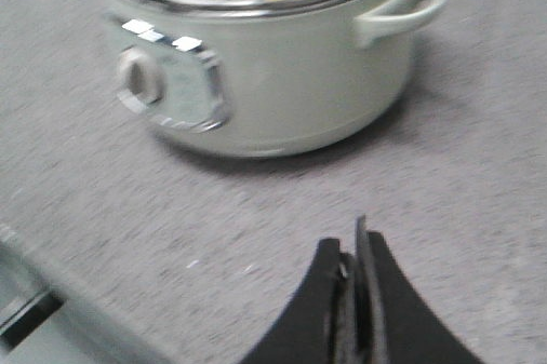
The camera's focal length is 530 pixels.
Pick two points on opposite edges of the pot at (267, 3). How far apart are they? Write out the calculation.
Real size ≈ 22.0 cm
Opposite edges: (107, 20), (429, 20)
Apparent size = 429 − 107 = 322 px
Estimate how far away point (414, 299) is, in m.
0.09
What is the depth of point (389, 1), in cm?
36.6
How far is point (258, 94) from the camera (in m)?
0.36
